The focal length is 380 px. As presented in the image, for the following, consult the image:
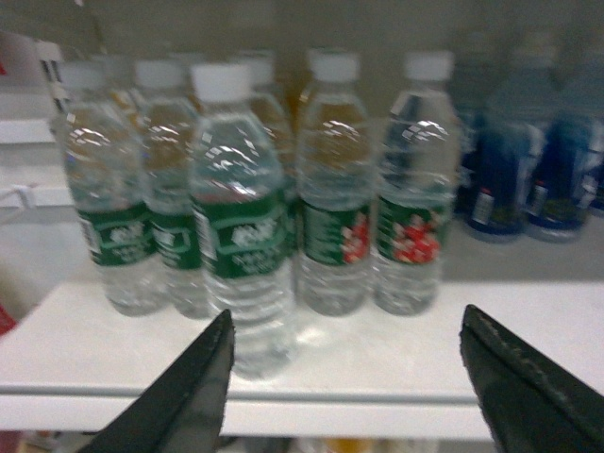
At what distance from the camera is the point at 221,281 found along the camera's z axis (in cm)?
24.5

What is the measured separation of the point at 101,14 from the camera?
1.518 feet

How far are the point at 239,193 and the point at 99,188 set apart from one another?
14.9 centimetres

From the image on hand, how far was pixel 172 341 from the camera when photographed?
335mm

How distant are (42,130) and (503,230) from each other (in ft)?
2.047

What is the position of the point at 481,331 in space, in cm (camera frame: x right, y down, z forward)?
(4.1, 2.2, 8.7)

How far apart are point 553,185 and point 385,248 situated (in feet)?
0.833

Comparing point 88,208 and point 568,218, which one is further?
point 568,218

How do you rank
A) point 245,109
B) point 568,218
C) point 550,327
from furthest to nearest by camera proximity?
point 568,218
point 550,327
point 245,109

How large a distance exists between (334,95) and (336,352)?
0.207 metres

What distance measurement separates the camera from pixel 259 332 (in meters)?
0.273

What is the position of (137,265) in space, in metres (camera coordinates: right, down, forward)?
(-0.152, 0.027, 0.336)

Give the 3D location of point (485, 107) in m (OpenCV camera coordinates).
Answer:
(0.201, -0.145, 0.422)

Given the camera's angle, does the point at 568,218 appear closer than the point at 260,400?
No

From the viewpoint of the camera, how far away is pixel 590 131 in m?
0.393

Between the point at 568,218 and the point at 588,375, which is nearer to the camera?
the point at 588,375

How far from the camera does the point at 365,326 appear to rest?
0.346 meters

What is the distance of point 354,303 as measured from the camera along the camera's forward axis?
35.6cm

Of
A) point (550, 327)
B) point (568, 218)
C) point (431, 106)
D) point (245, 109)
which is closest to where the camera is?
point (245, 109)

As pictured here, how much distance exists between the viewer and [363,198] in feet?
0.981

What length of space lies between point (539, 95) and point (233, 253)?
1.210 feet

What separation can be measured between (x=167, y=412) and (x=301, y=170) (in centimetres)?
24.8

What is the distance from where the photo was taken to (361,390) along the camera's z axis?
0.942 feet
